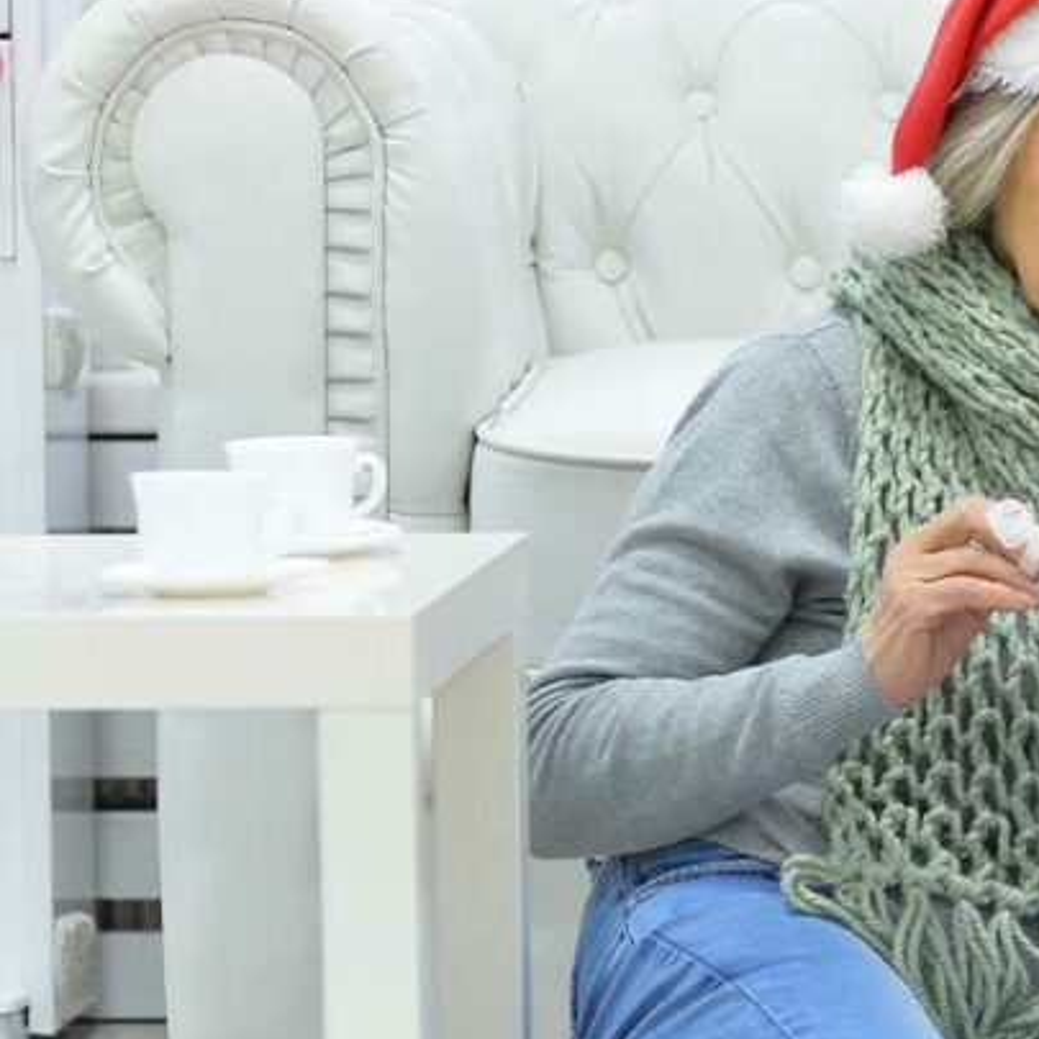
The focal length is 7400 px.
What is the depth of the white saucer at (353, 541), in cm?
418.2
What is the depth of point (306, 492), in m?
4.175
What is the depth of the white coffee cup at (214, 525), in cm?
399.9
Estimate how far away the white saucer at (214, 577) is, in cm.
399.3
